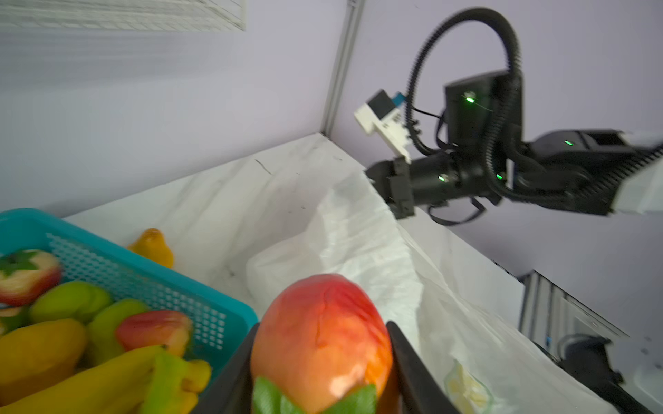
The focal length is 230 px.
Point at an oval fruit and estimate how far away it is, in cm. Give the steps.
Pixel: (321, 341)
Edge pixels: (267, 310), (386, 382)
Span in the image = sqrt((386 - 267)^2 + (382 - 310)^2) = 139 px
Actual span: about 4.0 cm
Distance from the camera = focal length * actual span / span in the image = 230 * 4.0 / 139 = 6.6 cm
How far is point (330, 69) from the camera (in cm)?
71.8
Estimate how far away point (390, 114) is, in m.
0.292
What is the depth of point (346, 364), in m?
0.060
